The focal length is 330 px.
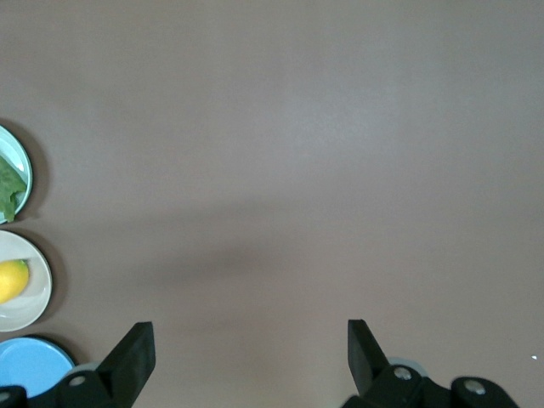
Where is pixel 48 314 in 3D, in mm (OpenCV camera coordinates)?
(-448, 216, 645)

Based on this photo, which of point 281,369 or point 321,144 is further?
point 281,369

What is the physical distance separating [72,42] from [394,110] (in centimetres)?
57.9

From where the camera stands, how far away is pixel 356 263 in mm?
612

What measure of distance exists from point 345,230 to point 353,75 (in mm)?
274

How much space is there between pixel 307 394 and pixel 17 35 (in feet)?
2.815

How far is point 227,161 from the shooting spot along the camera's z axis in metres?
0.595

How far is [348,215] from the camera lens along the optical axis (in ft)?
1.971

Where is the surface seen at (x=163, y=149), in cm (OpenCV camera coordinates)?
(-20.0, -10.2, 59.5)

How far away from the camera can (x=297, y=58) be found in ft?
1.856

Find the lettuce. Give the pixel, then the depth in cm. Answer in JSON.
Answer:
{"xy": [8, 190], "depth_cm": 58.5}

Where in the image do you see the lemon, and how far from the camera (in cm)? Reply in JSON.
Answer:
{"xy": [11, 279], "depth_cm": 58.0}

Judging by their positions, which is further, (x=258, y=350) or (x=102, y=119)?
(x=258, y=350)

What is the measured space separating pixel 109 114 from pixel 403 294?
0.636 metres

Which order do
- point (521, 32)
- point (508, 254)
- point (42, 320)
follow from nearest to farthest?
point (521, 32) → point (508, 254) → point (42, 320)

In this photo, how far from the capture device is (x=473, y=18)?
54.7 centimetres

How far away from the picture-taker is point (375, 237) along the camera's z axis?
60.5cm

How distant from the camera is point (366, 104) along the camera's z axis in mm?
573

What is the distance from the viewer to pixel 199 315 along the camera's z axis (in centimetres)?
63.6
